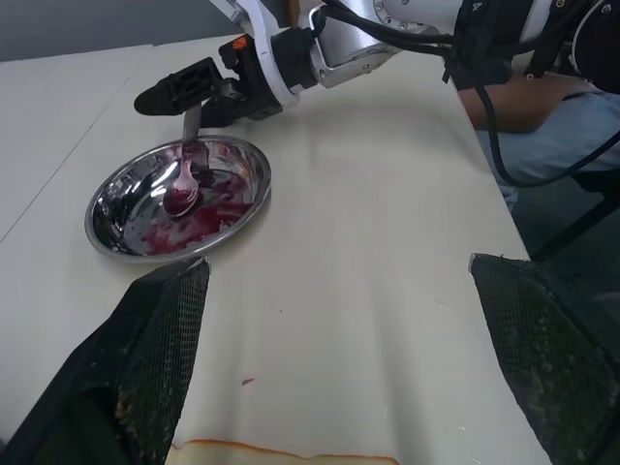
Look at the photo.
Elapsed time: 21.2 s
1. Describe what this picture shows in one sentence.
A robot arm's gripper holds a spoon in a shiny metal bowl smeared with a dark red substance on a white table, with the dark fingers of another gripper in the foreground.
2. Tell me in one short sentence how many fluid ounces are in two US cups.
Two US cups contain 16 US fluid ounces.
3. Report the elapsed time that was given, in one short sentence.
The elapsed time is 21.2 s.
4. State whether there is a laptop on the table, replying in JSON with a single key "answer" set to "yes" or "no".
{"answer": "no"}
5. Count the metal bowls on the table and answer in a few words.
One metal bowl.
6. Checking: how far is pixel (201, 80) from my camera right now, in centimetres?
Estimated at 29.4 cm.
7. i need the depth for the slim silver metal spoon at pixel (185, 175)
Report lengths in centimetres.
Looks like 31.4 cm.
